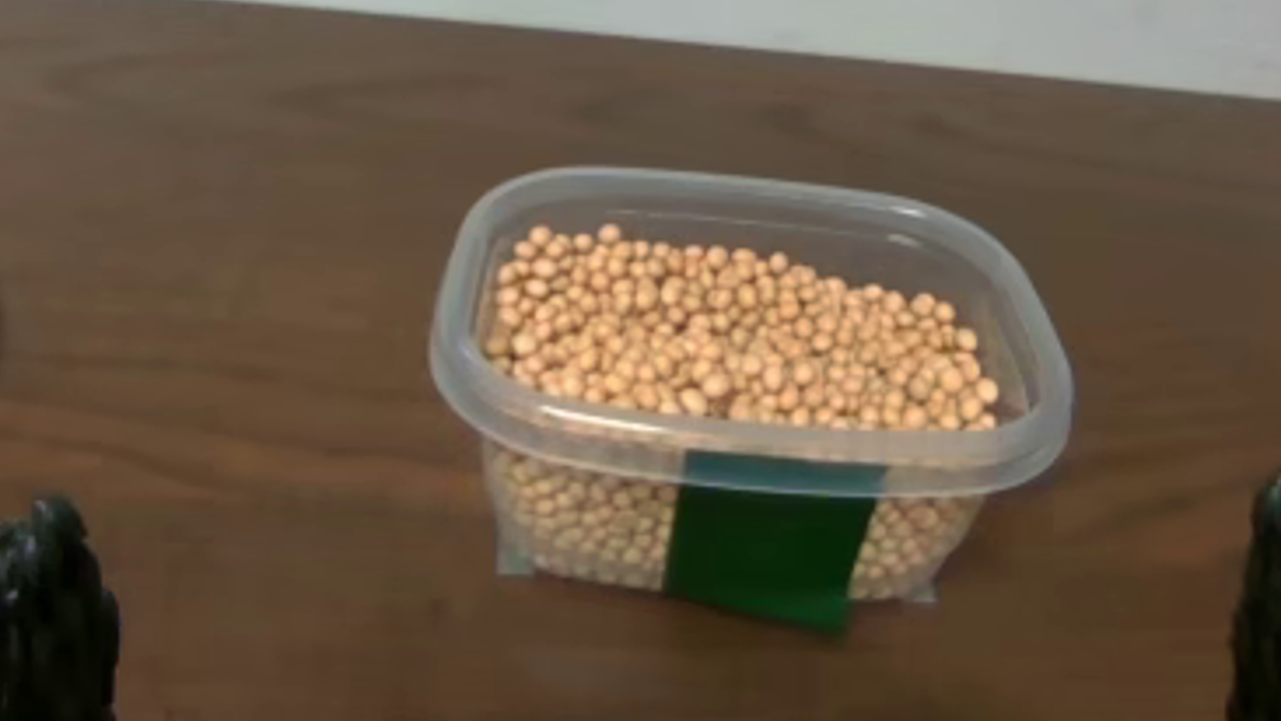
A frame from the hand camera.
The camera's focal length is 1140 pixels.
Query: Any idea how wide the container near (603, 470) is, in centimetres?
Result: ~15.1 centimetres
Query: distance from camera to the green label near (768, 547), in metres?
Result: ~0.278 metres
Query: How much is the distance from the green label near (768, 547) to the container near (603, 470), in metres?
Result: ~0.048 metres
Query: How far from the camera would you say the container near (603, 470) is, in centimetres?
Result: ~26.2 centimetres
